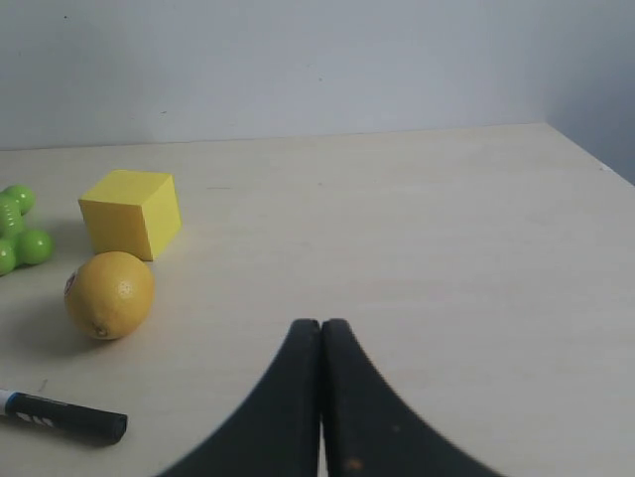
the lemon @ (109, 293) L/R of the gripper: left
axial distance tip to the yellow cube @ (131, 214) (m): 0.296
the lemon @ (109, 293) along-axis offset from the fingertips (m): 0.195
